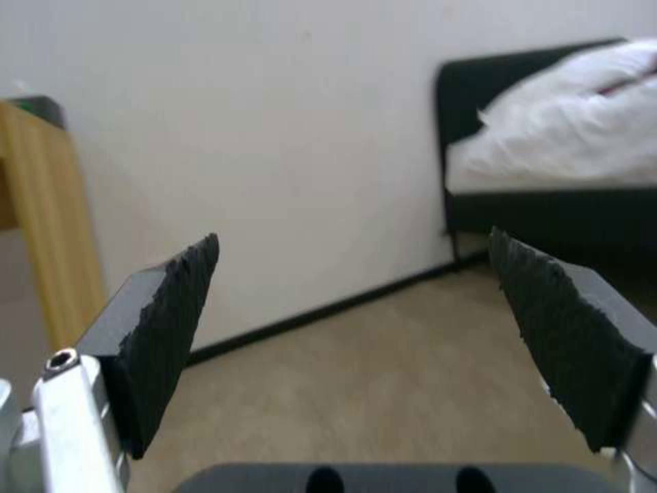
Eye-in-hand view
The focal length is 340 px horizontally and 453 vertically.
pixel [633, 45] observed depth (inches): 52
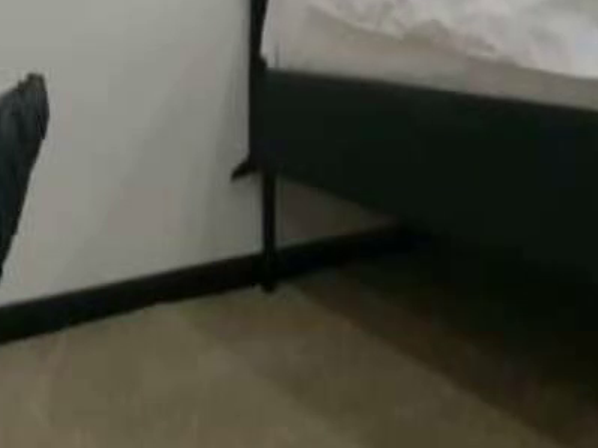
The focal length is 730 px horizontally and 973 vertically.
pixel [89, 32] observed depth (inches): 46
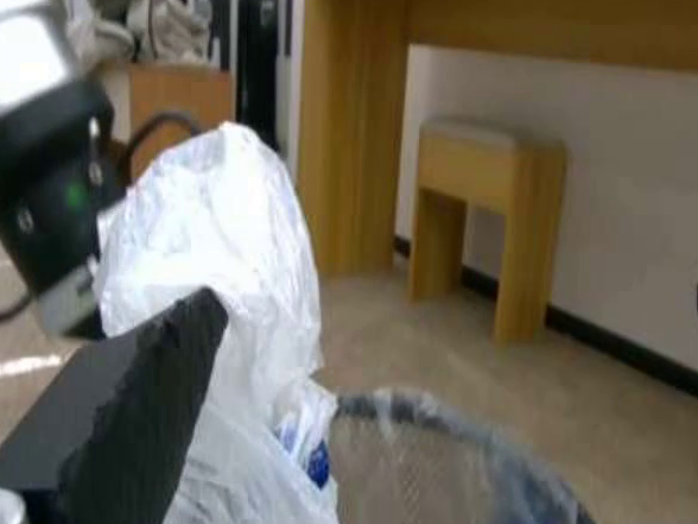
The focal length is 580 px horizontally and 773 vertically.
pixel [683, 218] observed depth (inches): 50
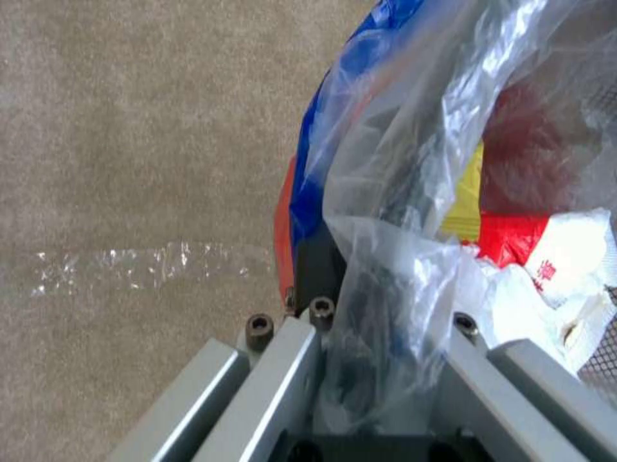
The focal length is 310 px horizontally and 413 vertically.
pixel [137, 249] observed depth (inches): 17
